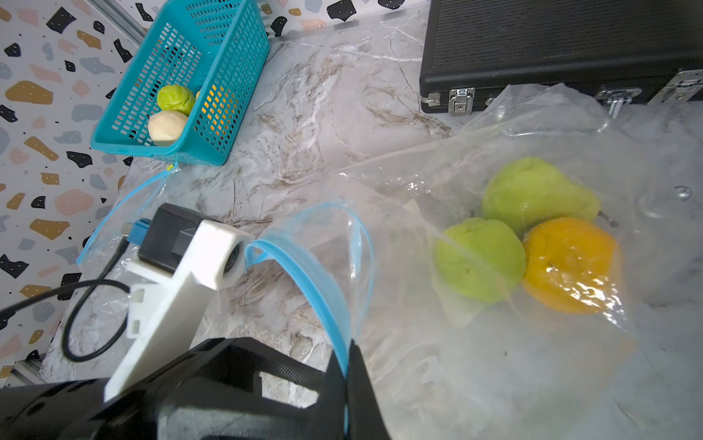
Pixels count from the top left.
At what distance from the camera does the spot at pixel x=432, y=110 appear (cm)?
approximately 34.2 cm
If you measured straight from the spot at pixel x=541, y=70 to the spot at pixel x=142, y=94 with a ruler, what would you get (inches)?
approximately 26.7 in
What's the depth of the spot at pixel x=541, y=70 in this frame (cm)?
approximately 25.8 cm
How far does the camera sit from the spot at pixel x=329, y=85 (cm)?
approximately 44.0 cm
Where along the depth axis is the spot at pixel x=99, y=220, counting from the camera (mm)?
approximately 595 mm
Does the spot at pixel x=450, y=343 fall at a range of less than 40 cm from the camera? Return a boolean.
true
